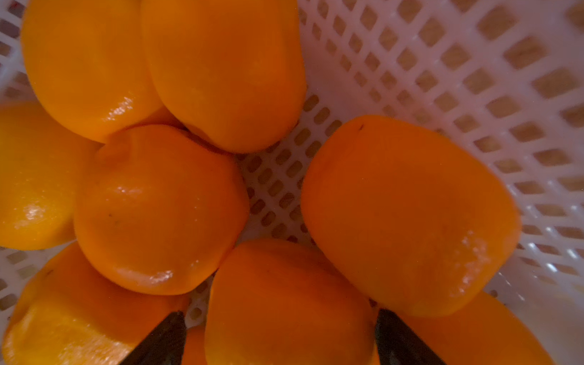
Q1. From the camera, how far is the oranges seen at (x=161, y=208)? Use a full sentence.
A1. The range from the camera to the oranges seen at (x=161, y=208) is 9.6 cm.

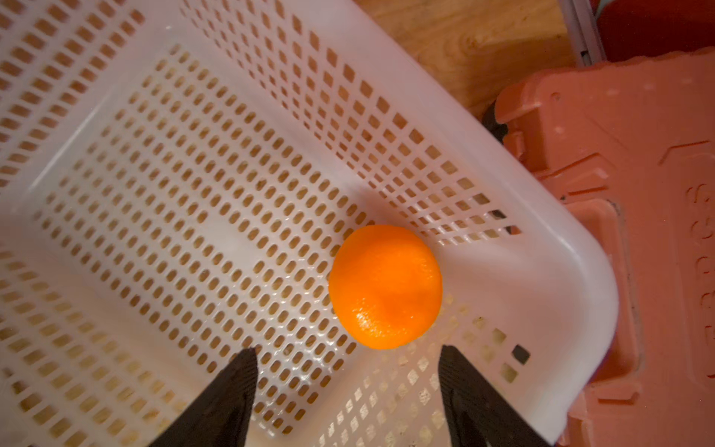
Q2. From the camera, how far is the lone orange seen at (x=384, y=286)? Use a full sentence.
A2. The range from the camera to the lone orange seen at (x=384, y=286) is 15.9 cm.

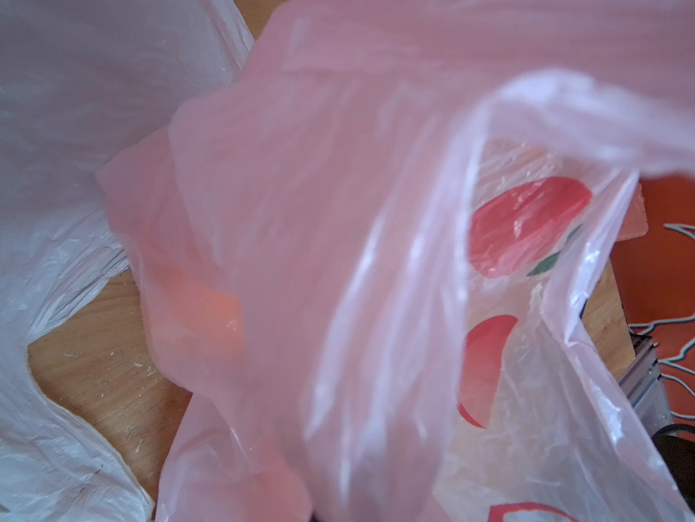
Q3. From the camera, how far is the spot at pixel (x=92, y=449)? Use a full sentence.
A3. The range from the camera to the spot at pixel (x=92, y=449) is 21.9 cm.

